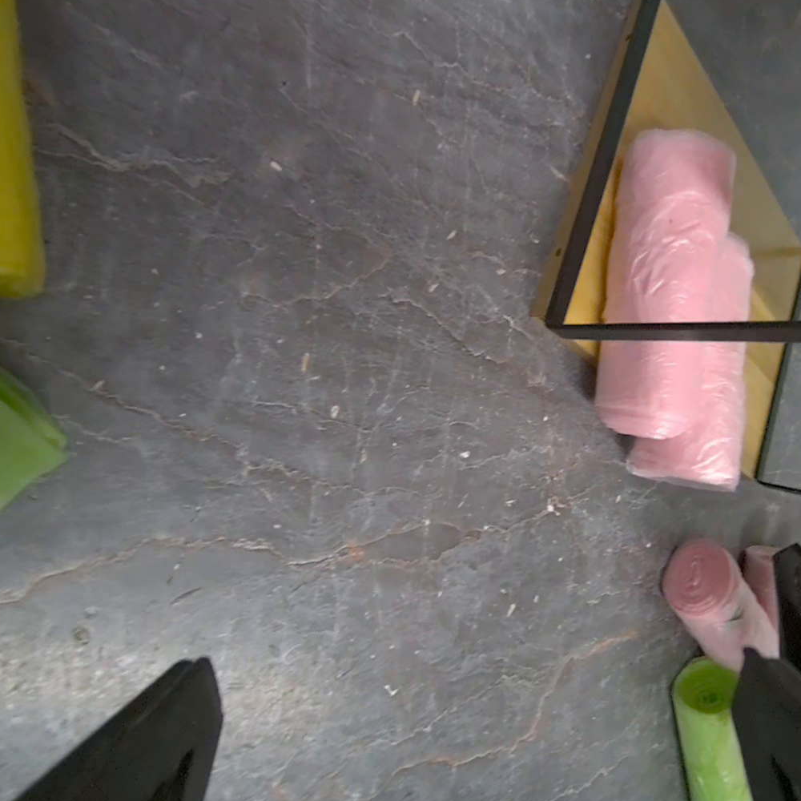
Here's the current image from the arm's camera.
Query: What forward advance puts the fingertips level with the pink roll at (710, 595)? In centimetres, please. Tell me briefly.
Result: Still 19.9cm.
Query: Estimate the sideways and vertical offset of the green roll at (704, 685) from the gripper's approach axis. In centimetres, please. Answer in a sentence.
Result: It's 17.8cm to the right and 27.8cm down in the gripper's frame.
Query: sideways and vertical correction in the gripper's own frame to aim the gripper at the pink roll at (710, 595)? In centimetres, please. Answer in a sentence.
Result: Aligning the claw with the pink roll at (710, 595) in the gripper's own frame takes 16.1cm to the right and 18.6cm down.
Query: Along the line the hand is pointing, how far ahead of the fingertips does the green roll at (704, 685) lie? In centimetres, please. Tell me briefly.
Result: 20.5cm from the fingertips.
